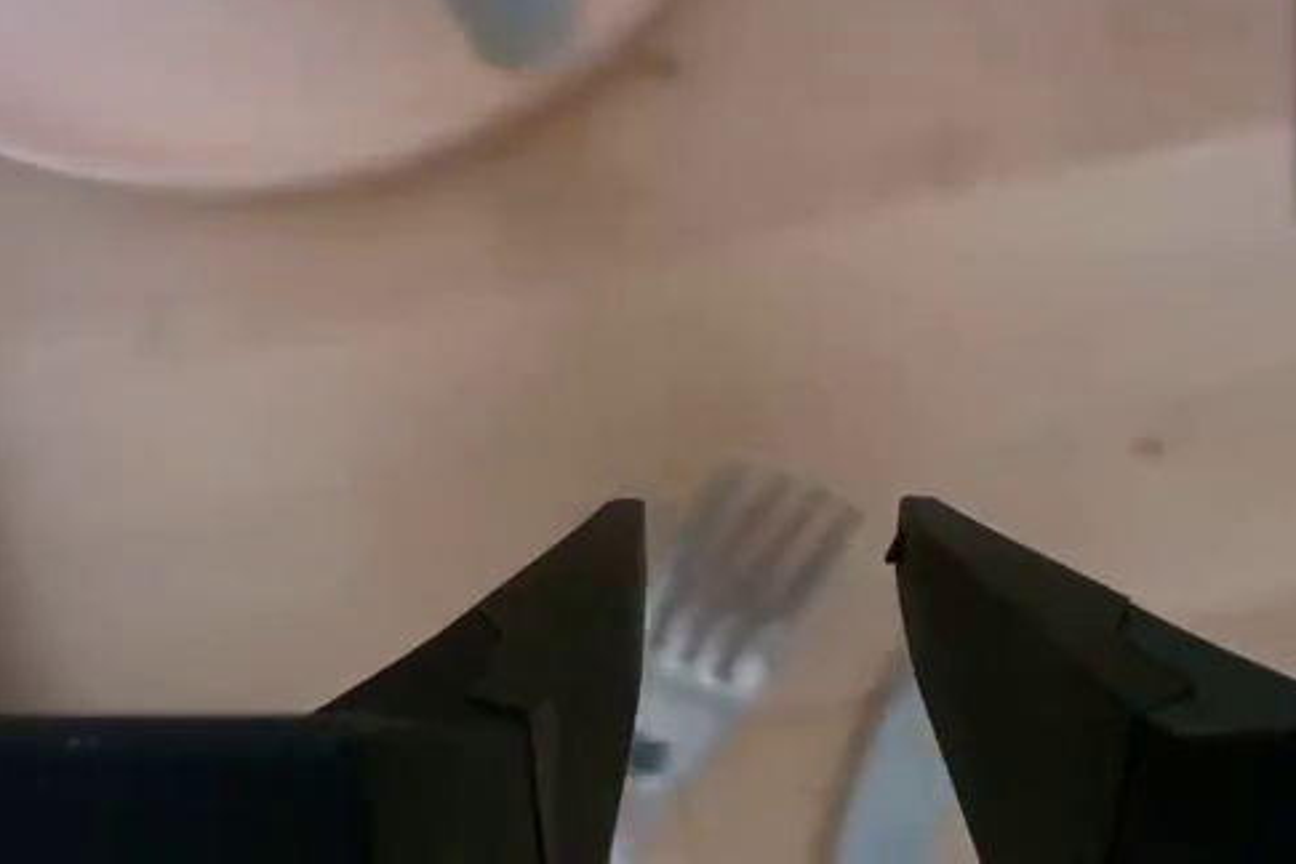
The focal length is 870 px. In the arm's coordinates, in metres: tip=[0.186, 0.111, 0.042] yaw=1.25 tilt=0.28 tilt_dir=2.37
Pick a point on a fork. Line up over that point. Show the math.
Fork: pixel (726, 604)
Going straight down, the gripper lands at: (704, 467)
Gap right in the picture ≈ 0.005 m
Gap up in the picture ≈ -0.027 m
Picture right, in the arm's axes = (cos(yaw), sin(yaw)) = (cos(1.25), sin(1.25)) = (0.315, 0.949)
Picture up, in the arm's axes = (-sin(yaw), cos(yaw)) = (-0.949, 0.315)
Move = gap right · picture right + gap up · picture up = 0.005 · (0.315, 0.949) + (-0.027) · (-0.949, 0.315) = (0.027, -0.004) m
Target = tip + move = (0.186, 0.111) + (0.027, -0.004) = (0.213, 0.107) m
Distance to move = √(0.027² + (-0.004)²) = 0.027 m
Lined up to begin with (within 0.02 m)? 0.027 ≥ 0.02, so no
